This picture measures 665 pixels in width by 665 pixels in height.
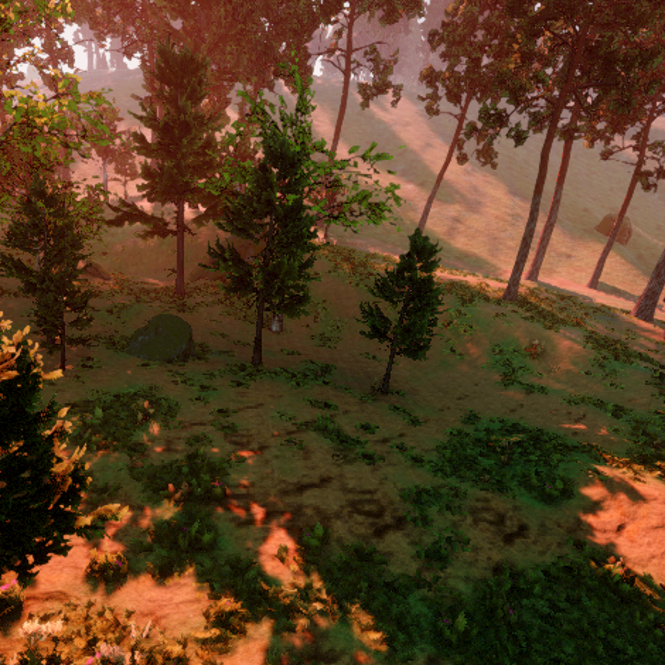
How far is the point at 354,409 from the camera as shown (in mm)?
16026

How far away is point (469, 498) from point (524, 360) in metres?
13.2

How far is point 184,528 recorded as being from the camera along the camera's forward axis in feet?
26.6

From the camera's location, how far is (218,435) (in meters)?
12.5

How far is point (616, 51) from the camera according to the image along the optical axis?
2732cm

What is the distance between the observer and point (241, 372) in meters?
17.6

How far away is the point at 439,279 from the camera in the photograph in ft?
103

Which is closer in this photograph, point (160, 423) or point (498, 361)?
point (160, 423)

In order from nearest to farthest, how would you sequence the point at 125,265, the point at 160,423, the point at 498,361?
the point at 160,423, the point at 498,361, the point at 125,265

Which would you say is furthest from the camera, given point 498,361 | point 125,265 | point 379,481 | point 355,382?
point 125,265

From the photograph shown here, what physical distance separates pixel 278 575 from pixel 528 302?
2602 cm

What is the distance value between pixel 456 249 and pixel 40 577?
47.1 metres

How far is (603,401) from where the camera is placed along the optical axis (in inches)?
733

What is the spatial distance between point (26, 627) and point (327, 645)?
4.10 metres

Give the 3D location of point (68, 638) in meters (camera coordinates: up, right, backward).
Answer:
(-4.34, -3.74, -5.72)

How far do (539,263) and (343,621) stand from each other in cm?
3879

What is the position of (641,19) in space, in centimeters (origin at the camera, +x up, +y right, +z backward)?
(1484, 1470, -2486)

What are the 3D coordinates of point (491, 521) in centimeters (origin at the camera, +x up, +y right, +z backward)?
(-450, 373, -1061)

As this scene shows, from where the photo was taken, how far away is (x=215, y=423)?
1301cm

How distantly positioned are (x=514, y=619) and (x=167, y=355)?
14.9 m

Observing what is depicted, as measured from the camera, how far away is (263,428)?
1339 centimetres

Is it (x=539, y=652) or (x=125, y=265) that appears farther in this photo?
(x=125, y=265)

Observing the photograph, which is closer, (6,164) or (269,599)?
(269,599)
